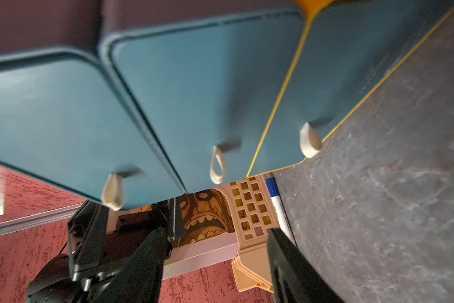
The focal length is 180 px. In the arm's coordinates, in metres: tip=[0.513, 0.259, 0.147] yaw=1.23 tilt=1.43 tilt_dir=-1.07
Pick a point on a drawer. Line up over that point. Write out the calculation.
Drawer: pixel (365, 32)
Where the gripper would land: (438, 183)
Gap right in the image ~ -0.069 m
Gap up in the image ~ 0.040 m
Image right, in the arm's axes = (cos(yaw), sin(yaw)) = (cos(1.23), sin(1.23)) = (0.334, 0.942)
Image up, in the arm's axes = (-sin(yaw), cos(yaw)) = (-0.942, 0.334)
Move = gap right * image right + gap up * image up = -0.069 * (0.334, 0.942) + 0.040 * (-0.942, 0.334) = (-0.061, -0.052) m
Target = tip + move = (0.513, 0.259) + (-0.061, -0.052) = (0.452, 0.207) m
Distance to move = sqrt((-0.061)**2 + (-0.052)**2) = 0.080 m
Lined up before the move (within 0.02 m)? 0.080 >= 0.02, so no
